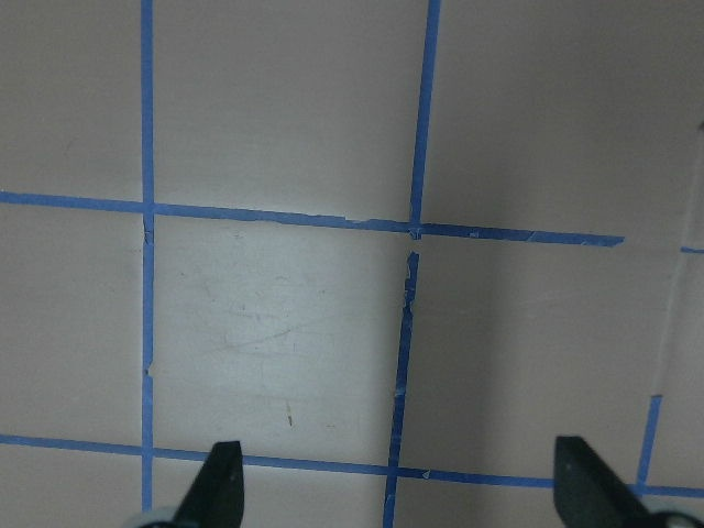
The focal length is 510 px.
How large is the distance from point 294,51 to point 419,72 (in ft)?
0.354

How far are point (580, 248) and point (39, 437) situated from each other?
1.796ft

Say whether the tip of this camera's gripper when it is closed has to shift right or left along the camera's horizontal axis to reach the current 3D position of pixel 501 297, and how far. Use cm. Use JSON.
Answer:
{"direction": "right", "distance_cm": 12.1}

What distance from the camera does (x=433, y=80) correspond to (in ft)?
1.428

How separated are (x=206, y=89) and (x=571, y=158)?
0.322m

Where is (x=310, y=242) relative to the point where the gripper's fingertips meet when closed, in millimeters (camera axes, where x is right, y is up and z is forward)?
(-53, 79, 301)

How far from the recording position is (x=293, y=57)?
0.434m

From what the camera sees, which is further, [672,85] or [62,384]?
[62,384]

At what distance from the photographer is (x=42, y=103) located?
1.460 ft

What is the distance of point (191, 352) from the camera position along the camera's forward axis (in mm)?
482

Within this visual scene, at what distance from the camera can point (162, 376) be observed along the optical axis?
1.598ft

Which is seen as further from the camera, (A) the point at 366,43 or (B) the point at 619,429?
(B) the point at 619,429

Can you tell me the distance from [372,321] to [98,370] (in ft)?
0.873

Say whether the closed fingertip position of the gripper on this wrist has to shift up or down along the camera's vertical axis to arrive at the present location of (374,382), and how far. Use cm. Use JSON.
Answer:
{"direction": "down", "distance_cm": 5.3}

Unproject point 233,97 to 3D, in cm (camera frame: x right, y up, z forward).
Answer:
(-10.5, 14.6, 44.1)

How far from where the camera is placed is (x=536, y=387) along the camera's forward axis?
1.579ft

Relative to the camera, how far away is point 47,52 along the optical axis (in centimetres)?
43.7

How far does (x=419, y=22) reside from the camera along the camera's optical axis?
16.82 inches

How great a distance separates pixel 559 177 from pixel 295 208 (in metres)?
0.234

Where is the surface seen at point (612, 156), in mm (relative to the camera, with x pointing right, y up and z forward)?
(223, 95, 443)

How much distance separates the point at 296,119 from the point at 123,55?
15.7 centimetres

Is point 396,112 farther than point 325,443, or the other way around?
point 325,443

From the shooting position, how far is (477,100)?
437mm

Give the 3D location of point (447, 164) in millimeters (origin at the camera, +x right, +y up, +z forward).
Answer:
(81, 89, 447)

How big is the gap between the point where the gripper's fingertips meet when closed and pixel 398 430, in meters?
0.348
